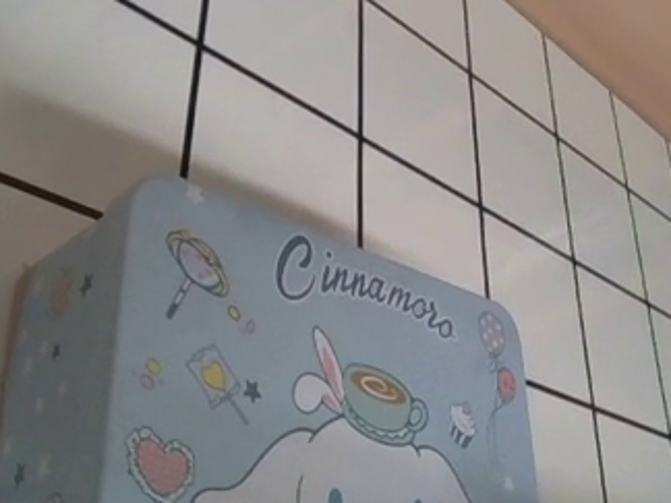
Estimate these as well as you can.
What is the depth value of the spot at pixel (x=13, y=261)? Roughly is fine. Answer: 10 inches
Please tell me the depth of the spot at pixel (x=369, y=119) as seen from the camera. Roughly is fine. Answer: 17 inches
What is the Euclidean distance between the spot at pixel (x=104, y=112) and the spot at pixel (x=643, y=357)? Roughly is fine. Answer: 16 inches
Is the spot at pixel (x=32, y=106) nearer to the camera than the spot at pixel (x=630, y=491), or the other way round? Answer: the spot at pixel (x=32, y=106)
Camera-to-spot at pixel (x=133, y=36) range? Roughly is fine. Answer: 13 inches
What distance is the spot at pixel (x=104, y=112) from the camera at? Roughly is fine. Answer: 12 inches
